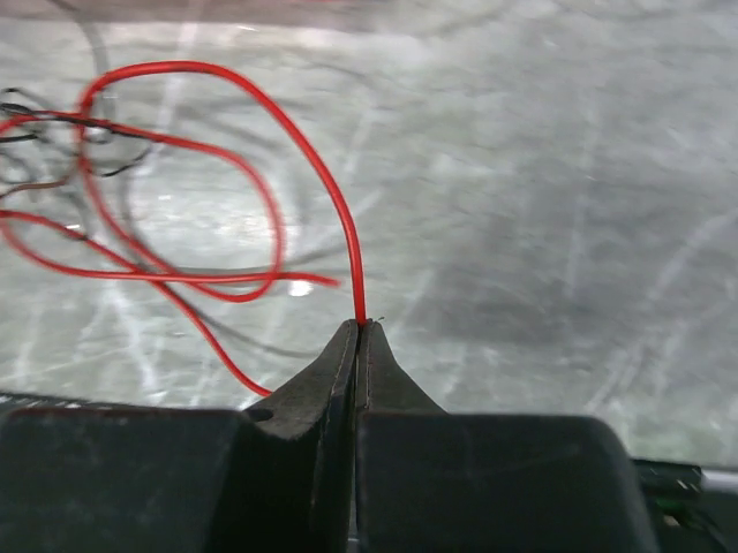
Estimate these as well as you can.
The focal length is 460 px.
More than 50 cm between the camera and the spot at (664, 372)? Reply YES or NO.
NO

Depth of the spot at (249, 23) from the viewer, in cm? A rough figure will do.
Looks like 17 cm.

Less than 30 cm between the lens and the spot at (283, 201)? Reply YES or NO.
YES

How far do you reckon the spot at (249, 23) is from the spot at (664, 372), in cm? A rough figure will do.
Looks like 23 cm.

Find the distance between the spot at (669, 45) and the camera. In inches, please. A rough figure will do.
Around 6 in.

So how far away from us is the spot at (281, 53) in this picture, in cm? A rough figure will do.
Depth: 17 cm.

